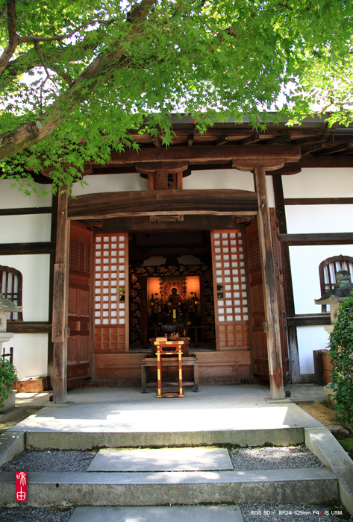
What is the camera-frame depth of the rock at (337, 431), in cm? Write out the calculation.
Edges: (326, 427), (349, 433)
Actual size across the line of sight: about 27.0 cm
Size in pixels = sqrt((349 - 326)^2 + (433 - 427)^2) = 24 px
Focal length: about 370 px
Distance from the camera = focal length * actual size / size in pixels = 370 * 27.0 / 24 = 416.2 cm
